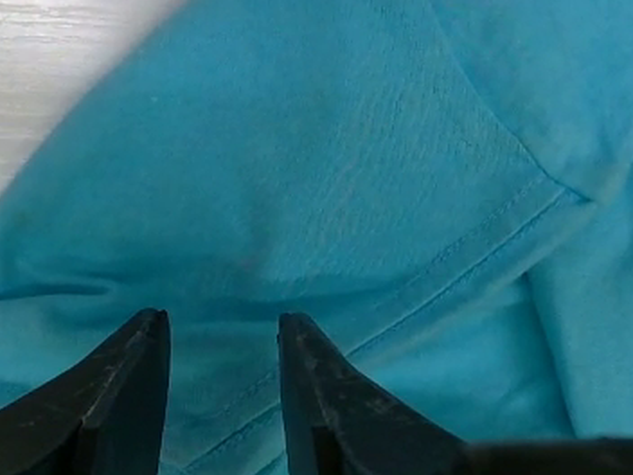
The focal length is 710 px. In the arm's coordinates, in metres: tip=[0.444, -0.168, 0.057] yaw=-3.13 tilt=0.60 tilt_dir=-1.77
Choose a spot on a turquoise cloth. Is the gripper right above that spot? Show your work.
Turquoise cloth: pixel (427, 128)
Going straight down, the gripper lands at: (211, 283)
Error right in the picture ≈ 0.053 m
Error up in the picture ≈ 0.036 m
Picture right, in the arm's axes = (cos(yaw), sin(yaw)) = (cos(-3.13), sin(-3.13)) = (-1.000, -0.012)
Picture up, in the arm's axes = (-sin(yaw), cos(yaw)) = (0.012, -1.000)
Move = error right · picture right + error up · picture up = 0.053 · (-1.000, -0.012) + 0.036 · (0.012, -1.000) = (-0.053, -0.037) m
New position = tip + move = (0.444, -0.168) + (-0.053, -0.037) = (0.391, -0.205) m
Distance to move = √((-0.053)² + (-0.037)²) = 0.065 m
Lined up (within 0.02 m)? 0.065 ≥ 0.02, so no
